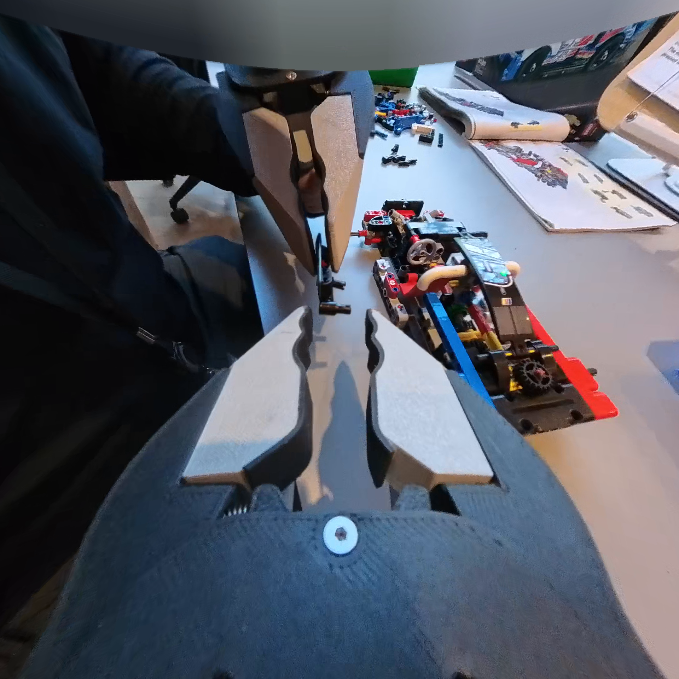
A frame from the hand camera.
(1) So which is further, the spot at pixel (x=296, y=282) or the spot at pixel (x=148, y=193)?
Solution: the spot at pixel (x=148, y=193)
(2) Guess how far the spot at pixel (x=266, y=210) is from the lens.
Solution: roughly 31.5 centimeters
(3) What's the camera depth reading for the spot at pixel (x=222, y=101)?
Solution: roughly 16.7 centimeters
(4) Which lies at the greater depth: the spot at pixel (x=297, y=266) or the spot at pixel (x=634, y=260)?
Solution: the spot at pixel (x=634, y=260)
